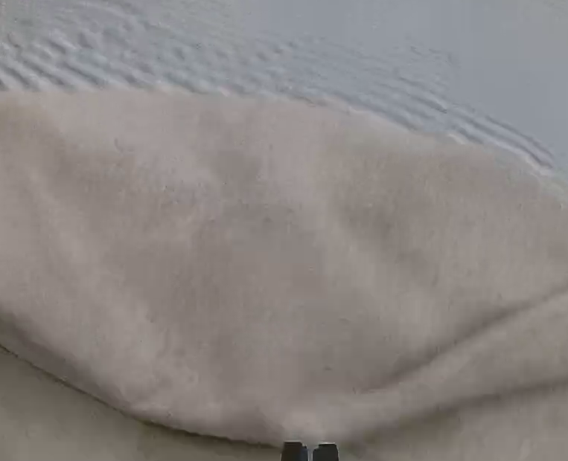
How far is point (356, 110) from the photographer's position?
32.5 cm

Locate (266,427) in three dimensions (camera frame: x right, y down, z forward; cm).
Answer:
(-0.7, 7.5, 16.4)

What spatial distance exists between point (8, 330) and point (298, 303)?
136 millimetres

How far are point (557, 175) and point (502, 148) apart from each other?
0.152 ft

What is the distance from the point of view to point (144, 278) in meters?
0.196

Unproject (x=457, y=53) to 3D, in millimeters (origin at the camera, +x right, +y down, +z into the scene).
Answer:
(168, -188, 418)

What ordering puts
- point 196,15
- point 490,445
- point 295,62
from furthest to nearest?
point 196,15
point 295,62
point 490,445

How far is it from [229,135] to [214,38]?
0.198 metres

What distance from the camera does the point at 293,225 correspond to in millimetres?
214

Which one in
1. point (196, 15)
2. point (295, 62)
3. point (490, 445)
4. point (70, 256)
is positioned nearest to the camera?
point (490, 445)

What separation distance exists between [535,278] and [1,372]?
274 millimetres

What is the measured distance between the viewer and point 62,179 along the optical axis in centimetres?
22.8

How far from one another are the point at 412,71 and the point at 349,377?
0.295 metres

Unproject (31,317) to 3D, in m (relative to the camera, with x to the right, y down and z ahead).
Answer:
(-0.114, 0.033, 0.182)

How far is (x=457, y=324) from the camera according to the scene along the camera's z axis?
0.642 feet

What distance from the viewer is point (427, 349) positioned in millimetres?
187

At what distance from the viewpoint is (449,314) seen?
0.649 feet

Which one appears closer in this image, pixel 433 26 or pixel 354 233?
pixel 354 233

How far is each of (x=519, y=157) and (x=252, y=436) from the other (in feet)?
0.878

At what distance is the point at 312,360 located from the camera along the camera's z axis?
0.588 ft

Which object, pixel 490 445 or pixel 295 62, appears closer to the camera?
pixel 490 445

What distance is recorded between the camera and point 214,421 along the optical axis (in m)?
0.167

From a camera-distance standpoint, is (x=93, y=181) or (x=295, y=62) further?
(x=295, y=62)
